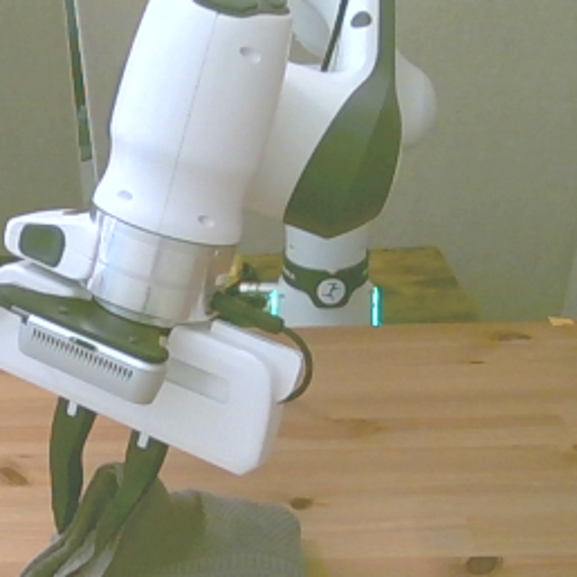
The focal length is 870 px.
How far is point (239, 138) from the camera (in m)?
0.455
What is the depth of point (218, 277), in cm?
50.2
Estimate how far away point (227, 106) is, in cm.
44.5
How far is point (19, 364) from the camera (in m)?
0.554
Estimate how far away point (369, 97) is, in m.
0.538
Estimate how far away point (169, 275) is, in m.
0.479
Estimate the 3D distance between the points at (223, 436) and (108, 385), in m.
0.078
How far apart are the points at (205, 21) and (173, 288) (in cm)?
13.7
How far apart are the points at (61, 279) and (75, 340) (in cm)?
4.0
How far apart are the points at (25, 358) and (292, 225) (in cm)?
19.1
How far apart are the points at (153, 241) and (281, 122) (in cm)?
12.2
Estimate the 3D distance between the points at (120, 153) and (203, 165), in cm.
4.8
